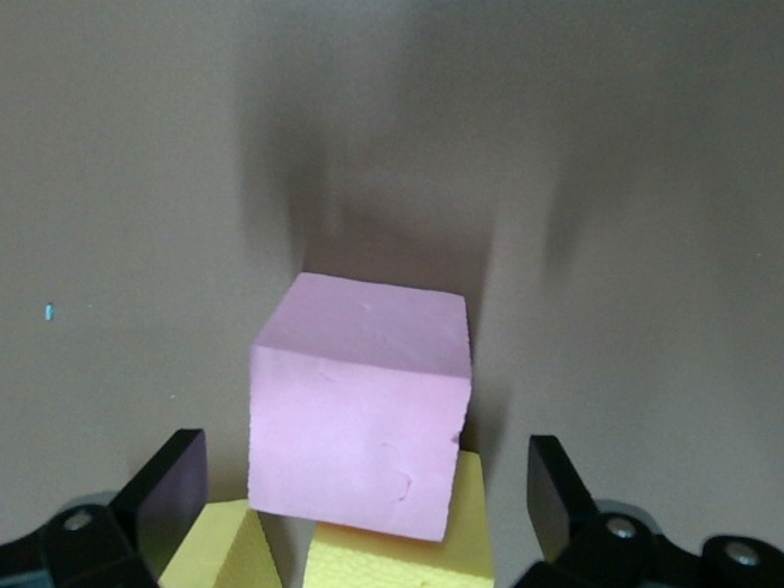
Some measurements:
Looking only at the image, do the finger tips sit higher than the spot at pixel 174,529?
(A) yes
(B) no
(A) yes
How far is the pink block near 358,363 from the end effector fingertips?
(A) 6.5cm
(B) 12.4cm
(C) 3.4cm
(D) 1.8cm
(C) 3.4cm
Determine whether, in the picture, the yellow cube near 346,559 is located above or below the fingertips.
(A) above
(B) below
(B) below
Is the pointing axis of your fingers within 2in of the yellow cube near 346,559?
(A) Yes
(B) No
(A) Yes
